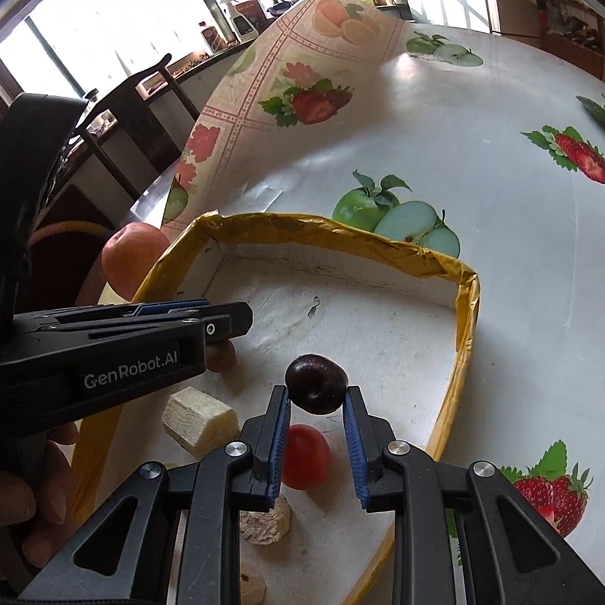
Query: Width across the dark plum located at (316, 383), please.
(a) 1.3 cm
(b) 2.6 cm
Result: (b) 2.6 cm
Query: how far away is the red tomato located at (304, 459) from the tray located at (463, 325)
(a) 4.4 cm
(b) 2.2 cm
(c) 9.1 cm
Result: (c) 9.1 cm
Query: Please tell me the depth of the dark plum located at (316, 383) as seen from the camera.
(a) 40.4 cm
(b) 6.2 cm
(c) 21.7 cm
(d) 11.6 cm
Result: (d) 11.6 cm
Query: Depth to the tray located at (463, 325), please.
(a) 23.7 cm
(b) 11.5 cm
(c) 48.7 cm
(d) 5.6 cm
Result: (b) 11.5 cm
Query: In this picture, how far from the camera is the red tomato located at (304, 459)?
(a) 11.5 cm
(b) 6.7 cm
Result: (a) 11.5 cm
